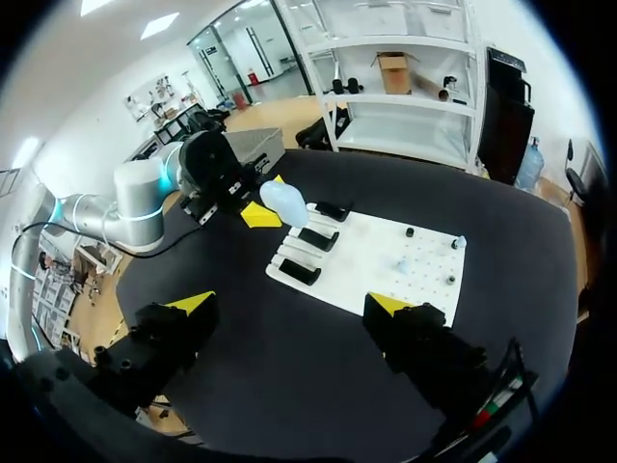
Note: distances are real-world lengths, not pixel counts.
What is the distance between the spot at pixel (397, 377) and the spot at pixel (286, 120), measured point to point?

117.3 inches

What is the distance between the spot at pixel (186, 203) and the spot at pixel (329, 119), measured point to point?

58.6 inches

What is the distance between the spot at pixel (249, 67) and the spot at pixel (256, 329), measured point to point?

173.1 inches

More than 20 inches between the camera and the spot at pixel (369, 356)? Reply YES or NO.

NO

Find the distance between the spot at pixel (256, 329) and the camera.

10.9 inches

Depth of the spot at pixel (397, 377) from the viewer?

6.9 inches

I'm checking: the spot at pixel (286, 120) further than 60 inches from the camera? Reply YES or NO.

YES

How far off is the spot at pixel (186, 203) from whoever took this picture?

10.8 inches

